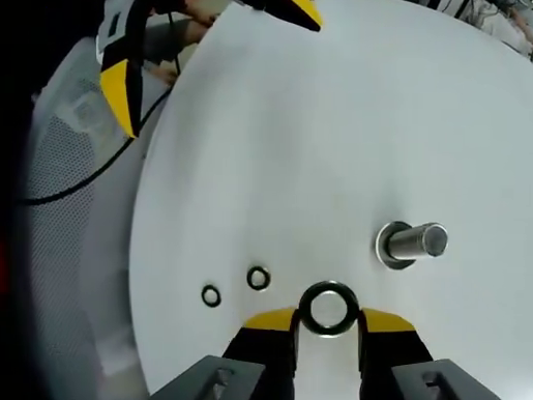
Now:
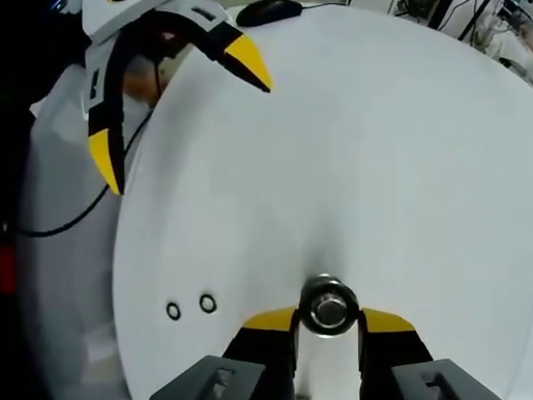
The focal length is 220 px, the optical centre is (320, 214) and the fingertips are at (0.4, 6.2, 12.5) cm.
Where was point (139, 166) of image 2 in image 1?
[159, 138]
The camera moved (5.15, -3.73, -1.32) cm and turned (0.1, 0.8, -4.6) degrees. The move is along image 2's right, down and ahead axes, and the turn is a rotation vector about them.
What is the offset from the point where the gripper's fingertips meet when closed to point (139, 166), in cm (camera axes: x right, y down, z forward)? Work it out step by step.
Match in image 1: (159, 138)
Lens distortion: too large to triangulate
Depth ≈ 19.0 cm
Right of the camera ≈ -21.5 cm
Down from the camera ≈ -5.7 cm
From the fingertips = (right, down, depth) - fingertips = (-21.5, -5.7, 19.0) - (0.4, 6.2, 12.5) = (-21.9, -11.9, 6.5) cm
Would the fingertips close on that exact spot? no
